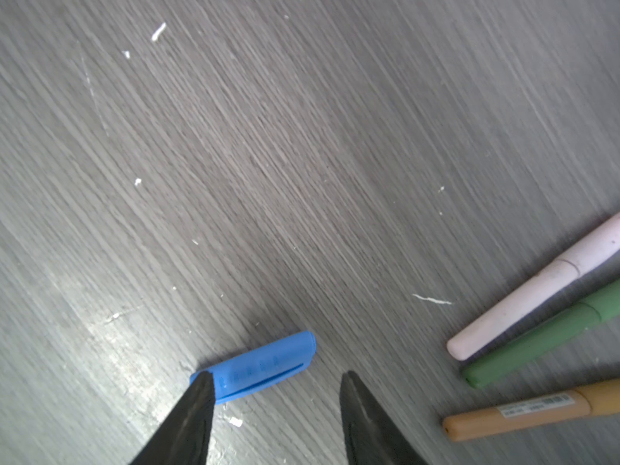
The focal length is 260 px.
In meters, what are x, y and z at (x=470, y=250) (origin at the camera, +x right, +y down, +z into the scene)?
(0.087, 0.009, 0.156)

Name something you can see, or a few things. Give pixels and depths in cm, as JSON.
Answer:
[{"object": "table", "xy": [285, 142], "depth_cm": 13.1}, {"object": "blue cap", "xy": [258, 368], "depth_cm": 11.4}]

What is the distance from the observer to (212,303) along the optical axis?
119mm

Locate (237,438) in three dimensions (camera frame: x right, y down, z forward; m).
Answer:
(-0.035, 0.092, 0.120)

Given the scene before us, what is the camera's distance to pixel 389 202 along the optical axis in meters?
0.145

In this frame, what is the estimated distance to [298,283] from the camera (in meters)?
0.130

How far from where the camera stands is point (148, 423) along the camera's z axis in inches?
4.34

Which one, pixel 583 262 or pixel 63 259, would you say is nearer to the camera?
pixel 63 259

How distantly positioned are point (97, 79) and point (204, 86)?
48mm

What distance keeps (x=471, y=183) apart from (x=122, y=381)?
20.1cm

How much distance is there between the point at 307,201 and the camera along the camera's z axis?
13.3 cm

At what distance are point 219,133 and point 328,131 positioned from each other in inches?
2.17

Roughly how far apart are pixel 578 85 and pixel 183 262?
0.812 feet

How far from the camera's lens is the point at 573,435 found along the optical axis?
0.555 feet

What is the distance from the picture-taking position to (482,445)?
0.154 metres

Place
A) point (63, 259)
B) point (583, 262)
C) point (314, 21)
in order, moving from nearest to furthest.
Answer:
1. point (63, 259)
2. point (314, 21)
3. point (583, 262)

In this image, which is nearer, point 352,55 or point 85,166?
point 85,166

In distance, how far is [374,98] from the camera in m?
0.145
